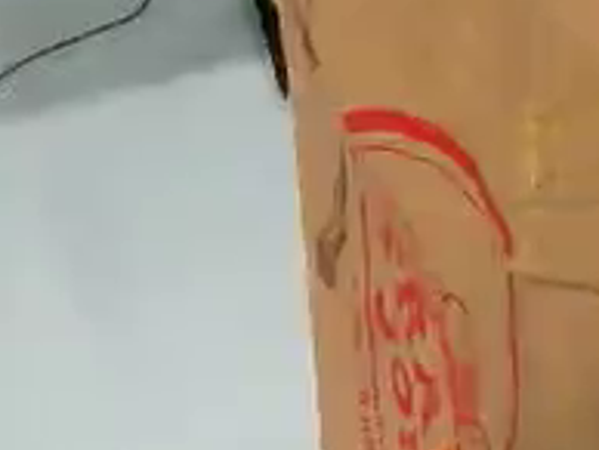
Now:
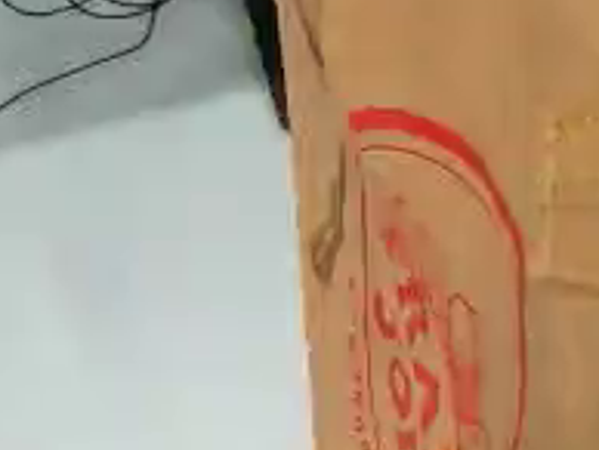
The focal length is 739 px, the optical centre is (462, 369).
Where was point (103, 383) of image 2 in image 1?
[105, 360]
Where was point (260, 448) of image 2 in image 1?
[265, 426]
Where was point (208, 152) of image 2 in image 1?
[209, 124]
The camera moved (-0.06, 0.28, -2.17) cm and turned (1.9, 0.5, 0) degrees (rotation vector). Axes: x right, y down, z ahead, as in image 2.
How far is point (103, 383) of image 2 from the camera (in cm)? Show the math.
Same point in image 1: (105, 360)
Lens distortion: small
With the camera's turn undone = (105, 360) rotated by (-1.9, -0.5, 0) degrees = (97, 385)
Shift in x = 97 - 103 = -6 px, too small to triangulate
Depth: about 130.9 cm
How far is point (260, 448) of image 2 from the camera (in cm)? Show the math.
Same point in image 1: (265, 426)
Lens distortion: small
With the camera's turn undone = (265, 426) rotated by (-1.9, -0.5, 0) degrees = (257, 451)
Shift in x = 257 - 260 = -3 px, too small to triangulate
Depth: about 131.5 cm
